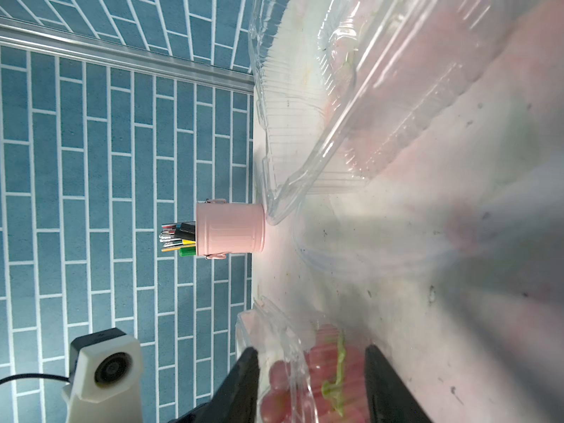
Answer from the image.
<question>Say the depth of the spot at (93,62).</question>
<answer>526 millimeters</answer>
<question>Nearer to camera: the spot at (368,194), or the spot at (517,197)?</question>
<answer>the spot at (517,197)</answer>
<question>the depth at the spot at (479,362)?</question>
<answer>83 millimeters</answer>
